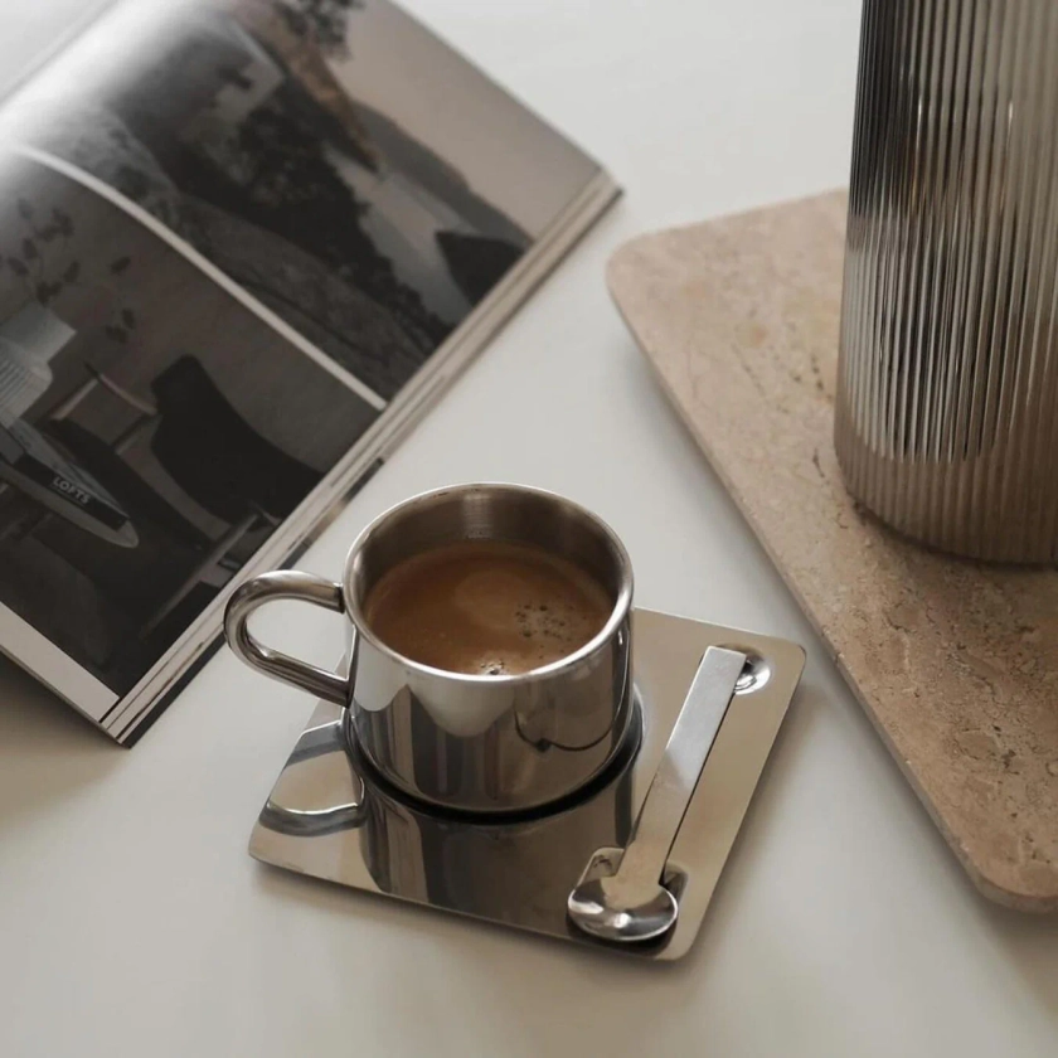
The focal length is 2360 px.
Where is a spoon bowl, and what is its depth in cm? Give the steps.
Location: (621, 915)
Opposite edges: (566, 906), (675, 920)
Size in the image = sqrt((675 - 566)^2 + (920 - 906)^2) = 110 px
Real size: about 2.5 cm
Distance from the camera = focal length * real size / size in the image = 2360 * 2.5 / 110 = 53.6 cm
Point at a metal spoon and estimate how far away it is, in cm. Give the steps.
Location: (659, 815)
Opposite edges: (608, 938), (729, 651)
Size in the image = sqrt((729 - 608)^2 + (938 - 651)^2) = 311 px
Real size: about 7.3 cm
Distance from the camera = focal length * real size / size in the image = 2360 * 7.3 / 311 = 55.4 cm
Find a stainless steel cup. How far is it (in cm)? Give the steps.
Location: (462, 708)
Opposite edges: (243, 587), (629, 716)
Size in the image = sqrt((629 - 243)^2 + (716 - 587)^2) = 407 px
Real size: about 9.5 cm
Distance from the camera = focal length * real size / size in the image = 2360 * 9.5 / 407 = 55.1 cm
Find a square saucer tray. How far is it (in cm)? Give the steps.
Location: (556, 840)
Opposite edges: (253, 855), (771, 746)
Size in the image = sqrt((771 - 253)^2 + (855 - 746)^2) = 529 px
Real size: about 12.6 cm
Distance from the camera = focal length * real size / size in the image = 2360 * 12.6 / 529 = 56.2 cm
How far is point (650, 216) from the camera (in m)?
0.776
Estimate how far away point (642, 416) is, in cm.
69.1
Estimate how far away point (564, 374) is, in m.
0.708
